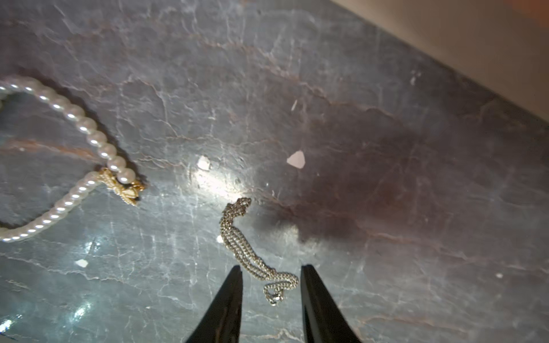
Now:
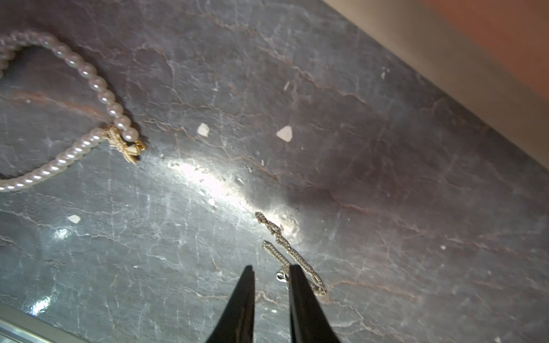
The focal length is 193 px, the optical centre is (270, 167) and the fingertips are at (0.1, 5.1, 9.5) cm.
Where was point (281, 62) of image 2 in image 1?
[285, 79]
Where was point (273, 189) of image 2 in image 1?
[288, 222]
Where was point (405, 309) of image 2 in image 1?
out of view
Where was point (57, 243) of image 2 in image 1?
[69, 287]
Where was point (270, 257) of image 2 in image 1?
[290, 293]
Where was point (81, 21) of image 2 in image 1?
[63, 60]
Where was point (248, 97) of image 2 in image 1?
[250, 123]
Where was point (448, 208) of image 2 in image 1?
[504, 230]
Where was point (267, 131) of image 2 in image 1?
[275, 158]
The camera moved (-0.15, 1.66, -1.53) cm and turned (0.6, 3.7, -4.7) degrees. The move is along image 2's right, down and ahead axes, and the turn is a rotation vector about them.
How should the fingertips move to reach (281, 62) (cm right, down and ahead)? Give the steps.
Match in image 1: (285, 79)
Lens distortion: small, but non-square pixels can throw off triangulation
Depth by eye: about 10.2 cm
Right of the camera: about 0.5 cm
Down from the camera: about -5.2 cm
From the fingertips = (right, down, depth) - fingertips = (0.5, -5.2, 10.2) - (0.1, 5.1, 9.5) = (0.4, -10.3, 0.7) cm
Would the fingertips close on that exact spot? no
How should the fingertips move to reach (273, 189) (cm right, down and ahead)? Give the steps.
Match in image 1: (288, 222)
Lens distortion: small
Without the rotation = (288, 222) rotated by (-0.6, -3.7, 4.7) degrees = (271, 225)
Shift in y = 225 - 189 = 36 px
Pixels from centre = 225 - 167 = 58 px
Depth = (focal length * move down - pixels from centre * move ahead) / shift = (193 * 1.66 - 58 * (-1.53)) / 36 = (320.38 - (-88.74)) / 36 = 409.12 / 36 = 11.4 cm
Right of the camera = (x - centre x) * depth / focal length = (273 - 270) * 11.4 / 193 = 0.2 cm
Down from the camera = (y - centre y) * depth / focal length = (189 - 167) * 11.4 / 193 = 1.3 cm
From the fingertips = (right, down, depth) - fingertips = (0.2, 1.3, 11.4) - (0.1, 5.1, 9.5) = (0.1, -3.8, 1.9) cm
Would the fingertips close on that exact spot? no
